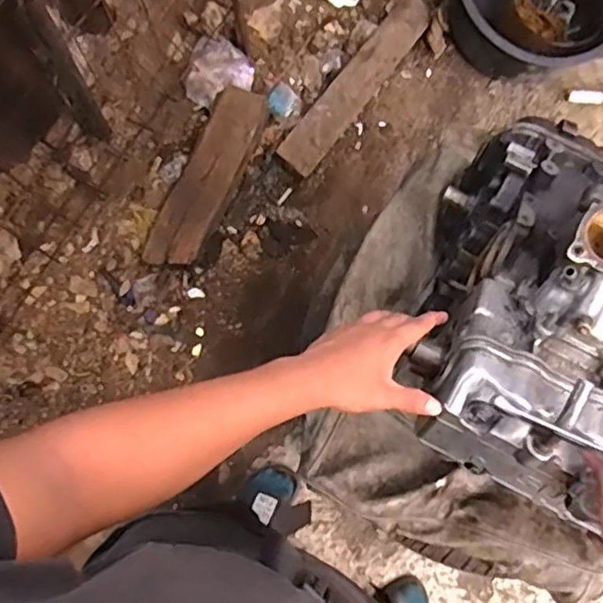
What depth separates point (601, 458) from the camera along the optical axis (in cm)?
45.1

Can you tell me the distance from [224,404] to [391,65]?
127.7 centimetres

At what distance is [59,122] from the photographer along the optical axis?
4.036ft

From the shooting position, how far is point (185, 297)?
140.6 cm

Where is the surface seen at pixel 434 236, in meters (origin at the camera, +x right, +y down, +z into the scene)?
(0.183, -0.090, 0.870)

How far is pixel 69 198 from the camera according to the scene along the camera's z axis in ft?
4.48

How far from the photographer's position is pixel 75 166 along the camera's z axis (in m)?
1.33

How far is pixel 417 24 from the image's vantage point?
1.54 meters

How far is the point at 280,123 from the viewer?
1469mm

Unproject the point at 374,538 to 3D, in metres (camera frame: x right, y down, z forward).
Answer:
(0.151, 0.492, 1.316)

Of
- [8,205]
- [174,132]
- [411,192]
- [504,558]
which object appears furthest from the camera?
[174,132]

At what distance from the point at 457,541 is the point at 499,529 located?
0.172ft

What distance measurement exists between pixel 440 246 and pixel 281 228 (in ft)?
2.16

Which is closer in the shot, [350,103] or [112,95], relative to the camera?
[112,95]

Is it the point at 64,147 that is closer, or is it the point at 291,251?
the point at 64,147

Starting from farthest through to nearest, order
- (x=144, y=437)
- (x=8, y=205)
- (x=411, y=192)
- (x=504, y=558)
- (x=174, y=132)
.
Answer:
(x=174, y=132)
(x=8, y=205)
(x=411, y=192)
(x=504, y=558)
(x=144, y=437)

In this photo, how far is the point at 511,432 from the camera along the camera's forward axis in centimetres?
55.2

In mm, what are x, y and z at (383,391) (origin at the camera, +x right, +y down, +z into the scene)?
(70, 77, 541)

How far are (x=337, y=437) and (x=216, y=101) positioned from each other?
918mm

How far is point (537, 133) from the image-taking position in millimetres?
743

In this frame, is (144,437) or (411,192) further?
(411,192)

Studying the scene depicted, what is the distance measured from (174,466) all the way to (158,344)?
97.2 centimetres

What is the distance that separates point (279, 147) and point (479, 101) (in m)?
0.52
